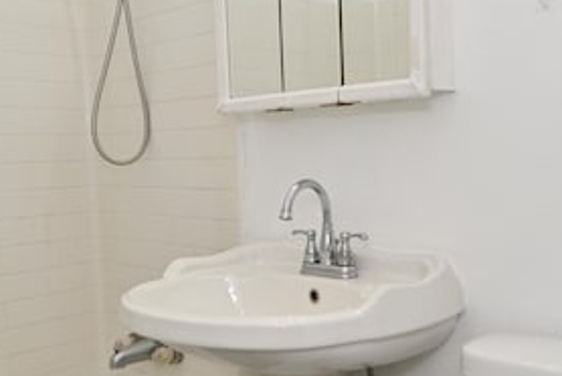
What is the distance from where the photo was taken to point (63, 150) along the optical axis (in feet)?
7.59

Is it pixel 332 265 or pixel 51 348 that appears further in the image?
pixel 51 348

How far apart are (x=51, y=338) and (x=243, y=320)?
132 centimetres

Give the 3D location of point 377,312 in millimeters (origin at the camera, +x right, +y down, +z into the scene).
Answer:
(169, 217, 1199)

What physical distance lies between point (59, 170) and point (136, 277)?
16.7 inches

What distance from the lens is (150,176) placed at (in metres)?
2.16

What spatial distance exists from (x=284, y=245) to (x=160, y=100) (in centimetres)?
68

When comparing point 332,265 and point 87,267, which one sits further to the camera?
point 87,267

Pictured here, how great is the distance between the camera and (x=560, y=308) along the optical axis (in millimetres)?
1223

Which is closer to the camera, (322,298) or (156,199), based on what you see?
(322,298)

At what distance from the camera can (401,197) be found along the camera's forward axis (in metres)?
1.48

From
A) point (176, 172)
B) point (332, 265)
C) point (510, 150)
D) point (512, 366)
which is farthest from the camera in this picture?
point (176, 172)

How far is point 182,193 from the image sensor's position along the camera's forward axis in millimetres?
2049

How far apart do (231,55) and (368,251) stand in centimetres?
62

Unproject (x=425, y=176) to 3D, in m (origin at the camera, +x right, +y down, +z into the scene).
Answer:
(0.30, -0.02, 1.43)

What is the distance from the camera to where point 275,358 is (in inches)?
46.5

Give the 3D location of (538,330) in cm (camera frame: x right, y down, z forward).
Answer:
(48, 27, 125)

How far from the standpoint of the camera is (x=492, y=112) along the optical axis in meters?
1.32

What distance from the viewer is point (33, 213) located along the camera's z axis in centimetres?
223

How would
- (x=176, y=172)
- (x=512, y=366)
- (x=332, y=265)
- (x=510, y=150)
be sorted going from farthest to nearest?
(x=176, y=172) > (x=332, y=265) > (x=510, y=150) > (x=512, y=366)

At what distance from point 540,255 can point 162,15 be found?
132 cm

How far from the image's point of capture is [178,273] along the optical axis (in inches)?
62.3

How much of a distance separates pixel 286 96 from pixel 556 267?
2.33 ft
